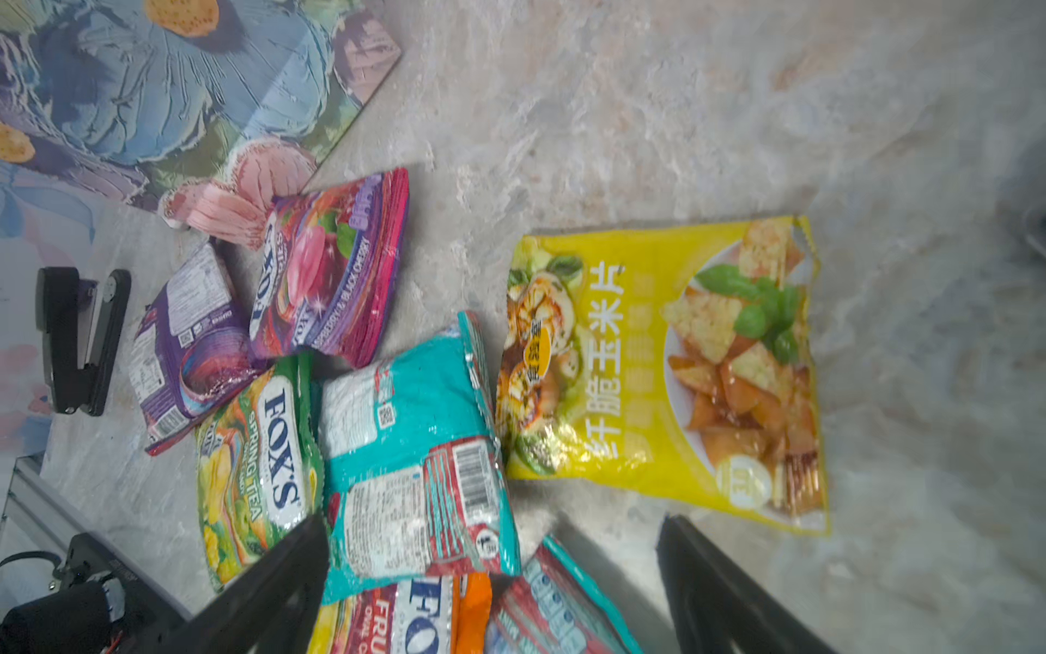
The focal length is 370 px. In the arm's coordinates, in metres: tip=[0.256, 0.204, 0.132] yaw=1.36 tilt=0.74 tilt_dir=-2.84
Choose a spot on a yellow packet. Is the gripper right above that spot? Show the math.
Yellow packet: pixel (659, 393)
Going straight down, the gripper lands at: (571, 467)
Offset right in the image ≈ 0.043 m
Offset up in the image ≈ 0.033 m
Image right, in the arm's axes = (cos(yaw), sin(yaw)) = (cos(1.36), sin(1.36)) = (0.209, 0.978)
Image up, in the arm's axes = (-sin(yaw), cos(yaw)) = (-0.978, 0.209)
Move = offset right × image right + offset up × image up = 0.043 × (0.209, 0.978) + 0.033 × (-0.978, 0.209) = (-0.023, 0.049) m
Target = tip + move = (0.256, 0.204) + (-0.023, 0.049) = (0.233, 0.253) m
Distance to move = √((-0.023)² + 0.049²) = 0.054 m
Lined up (within 0.02 m)? 0.054 ≥ 0.02, so no
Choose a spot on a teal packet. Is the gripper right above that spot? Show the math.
Teal packet: pixel (419, 514)
Going straight down, the gripper lands at: (571, 467)
Offset right in the image ≈ -0.079 m
Offset up in the image ≈ -0.025 m
Image right, in the arm's axes = (cos(yaw), sin(yaw)) = (cos(1.36), sin(1.36)) = (0.209, 0.978)
Image up, in the arm's axes = (-sin(yaw), cos(yaw)) = (-0.978, 0.209)
Move = offset right × image right + offset up × image up = -0.079 × (0.209, 0.978) + (-0.025) × (-0.978, 0.209) = (0.008, -0.082) m
Target = tip + move = (0.256, 0.204) + (0.008, -0.082) = (0.264, 0.122) m
Distance to move = √(0.008² + (-0.082)²) = 0.082 m
Lined up (within 0.02 m)? 0.082 ≥ 0.02, so no
